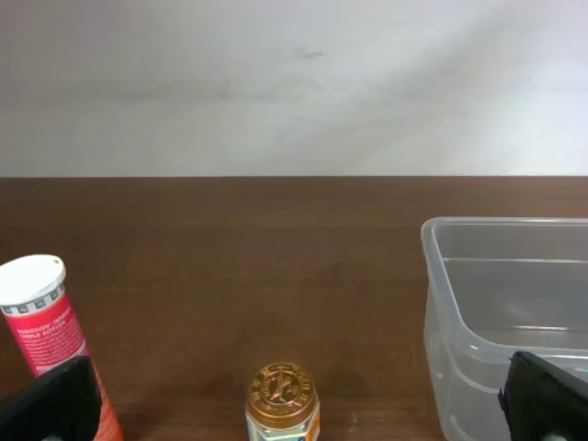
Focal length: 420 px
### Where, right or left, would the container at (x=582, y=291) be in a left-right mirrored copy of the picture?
left

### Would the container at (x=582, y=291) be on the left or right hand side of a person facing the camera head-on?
left

